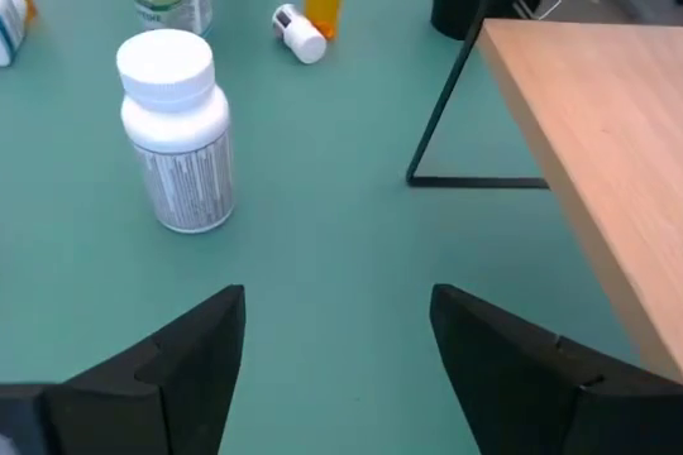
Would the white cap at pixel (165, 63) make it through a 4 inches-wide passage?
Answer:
yep
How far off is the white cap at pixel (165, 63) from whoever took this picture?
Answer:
about 21.6 centimetres
